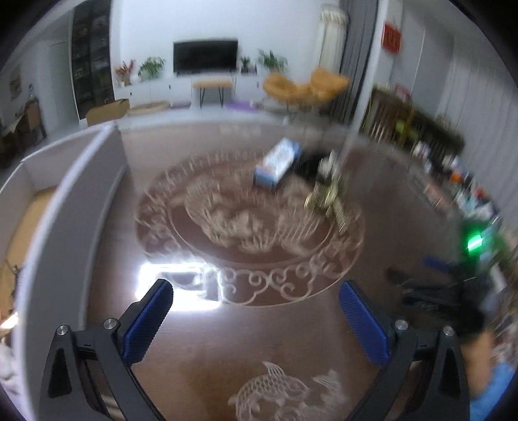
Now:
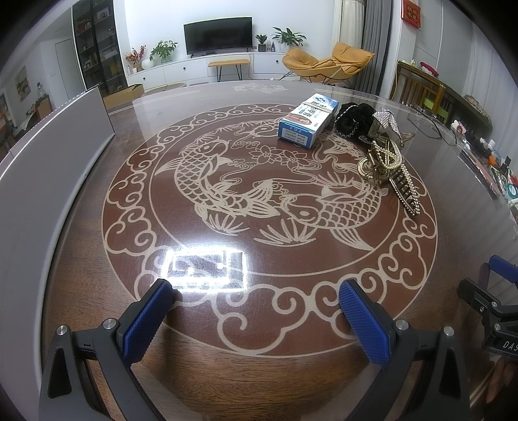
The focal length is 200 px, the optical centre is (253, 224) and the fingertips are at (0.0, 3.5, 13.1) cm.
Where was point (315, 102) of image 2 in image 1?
[281, 153]
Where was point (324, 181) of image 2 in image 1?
[281, 212]
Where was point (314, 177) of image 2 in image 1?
[275, 209]
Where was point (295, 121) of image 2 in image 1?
[264, 169]
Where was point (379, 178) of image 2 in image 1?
[318, 210]
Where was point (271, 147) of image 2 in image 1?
[248, 188]
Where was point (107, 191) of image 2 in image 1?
[134, 213]
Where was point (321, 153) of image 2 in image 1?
[281, 192]
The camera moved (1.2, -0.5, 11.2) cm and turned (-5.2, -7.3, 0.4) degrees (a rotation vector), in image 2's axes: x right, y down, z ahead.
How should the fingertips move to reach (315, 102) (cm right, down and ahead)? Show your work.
In image 1: (281, 153)
Lens distortion: too large to triangulate
Estimated depth ~ 23.7 cm
Right of the camera ~ 8.8 cm
Down from the camera ~ -17.4 cm
From the fingertips = (right, down, depth) - fingertips = (8.8, -17.4, 23.7) - (0.0, 3.5, 13.1) = (8.8, -20.9, 10.6) cm
Would closing now pinch that exact spot? no
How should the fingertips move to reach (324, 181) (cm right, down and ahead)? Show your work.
In image 1: (281, 212)
Lens distortion: too large to triangulate
Estimated depth ~ 17.4 cm
Right of the camera ~ 6.6 cm
Down from the camera ~ -4.0 cm
From the fingertips = (right, down, depth) - fingertips = (6.6, -4.0, 17.4) - (0.0, 3.5, 13.1) = (6.6, -7.5, 4.3) cm
Would closing now pinch that exact spot? no
